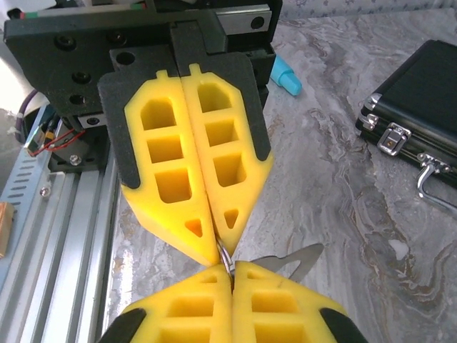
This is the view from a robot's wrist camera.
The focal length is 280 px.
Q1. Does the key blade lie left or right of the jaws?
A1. right

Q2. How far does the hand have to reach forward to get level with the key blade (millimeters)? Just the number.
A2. 144

